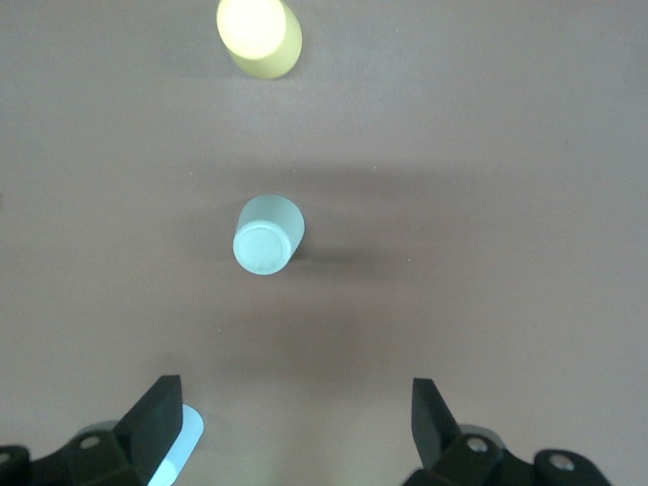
- Scanning the photo bottom row first and moving up, which gets encountered earlier, the blue cup @ (x=270, y=225) or the yellow cup @ (x=259, y=30)?
- The blue cup
- Suppose the yellow cup @ (x=259, y=30) is slid to the right in the camera's view while the gripper stays still. Relative to the gripper, is the yellow cup @ (x=259, y=30) moving away from it or toward it?
- Toward it
